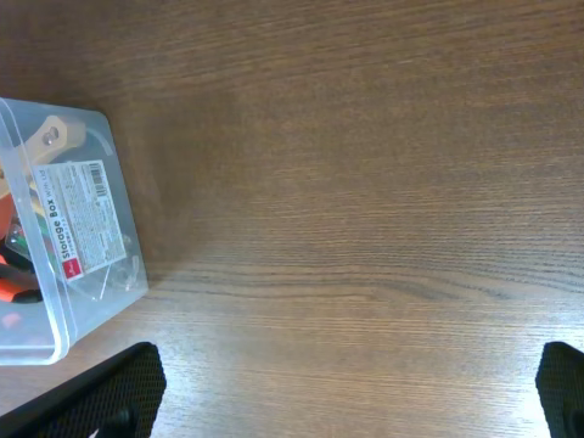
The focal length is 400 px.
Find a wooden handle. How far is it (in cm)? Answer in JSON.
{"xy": [61, 134], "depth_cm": 27.6}
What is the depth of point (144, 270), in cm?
34.9
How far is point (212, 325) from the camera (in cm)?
35.0
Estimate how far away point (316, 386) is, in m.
0.338
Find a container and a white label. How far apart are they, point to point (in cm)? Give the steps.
Container: pixel (69, 225), depth ≈ 27.2 cm
White label: pixel (74, 192), depth ≈ 27.9 cm
Difference in the image plane ≈ 2.3 cm
Depth difference = 27.9 - 27.2 = 0.7 cm
Distance = √(difference in the image plane² + depth difference²) = √(2.3² + 0.7²) = 2.4 cm
